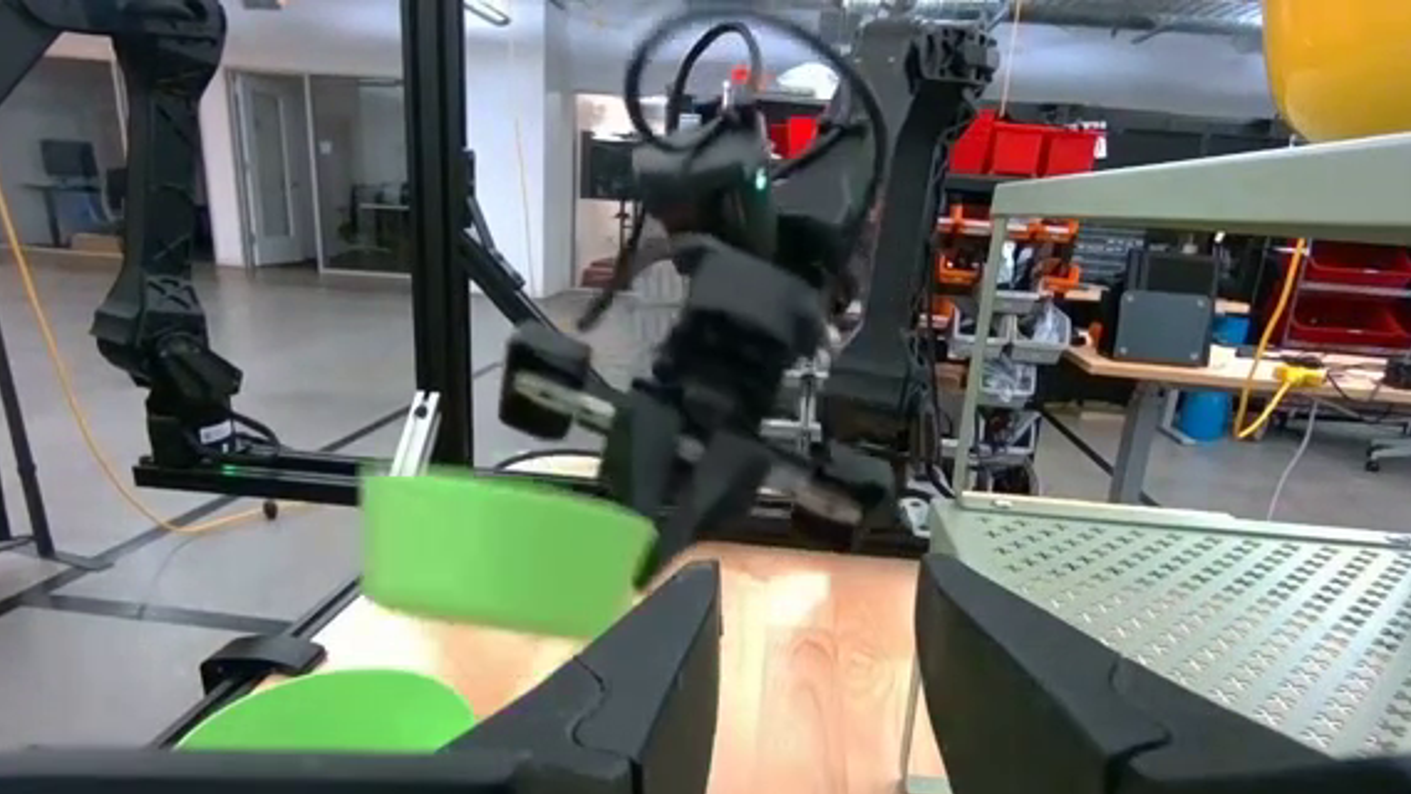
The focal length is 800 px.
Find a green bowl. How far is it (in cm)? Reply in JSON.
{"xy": [370, 710], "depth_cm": 38.3}
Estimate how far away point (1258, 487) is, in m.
3.523
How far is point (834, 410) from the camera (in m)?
0.634
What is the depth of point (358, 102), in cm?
486.9
